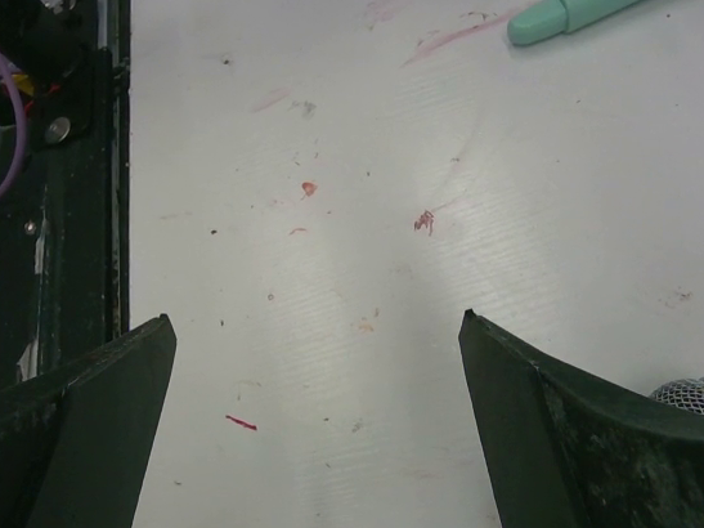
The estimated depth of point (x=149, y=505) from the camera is 32 cm.
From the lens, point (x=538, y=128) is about 34 cm away.
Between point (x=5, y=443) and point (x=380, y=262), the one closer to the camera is point (x=5, y=443).
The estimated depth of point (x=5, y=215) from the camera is 46 cm.
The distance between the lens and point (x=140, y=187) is 43 cm.
